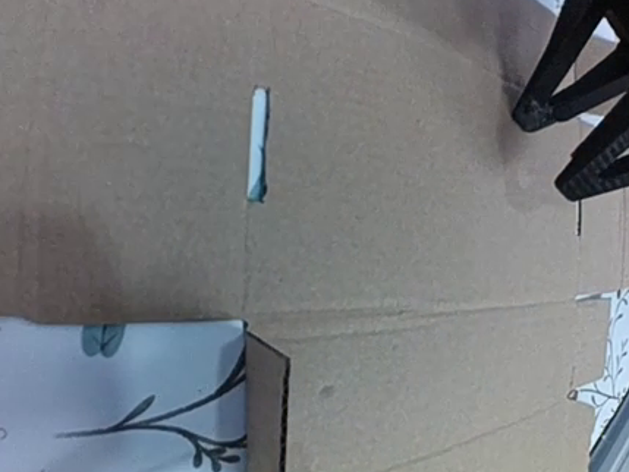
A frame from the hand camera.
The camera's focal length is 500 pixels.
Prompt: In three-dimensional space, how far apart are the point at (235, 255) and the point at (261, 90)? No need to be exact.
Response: 4 centimetres

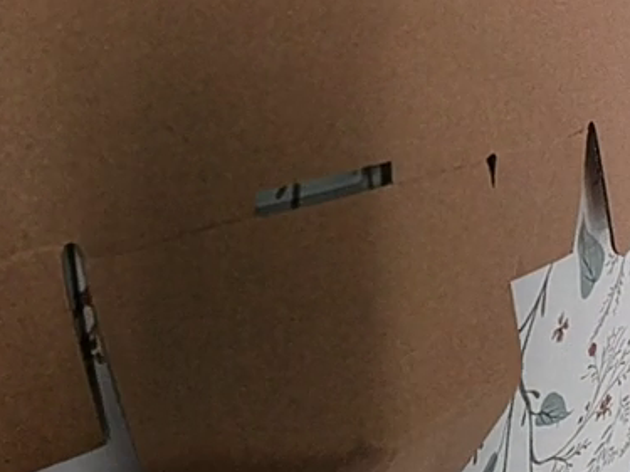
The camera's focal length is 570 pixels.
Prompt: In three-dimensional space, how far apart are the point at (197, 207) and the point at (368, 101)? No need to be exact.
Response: 4 centimetres

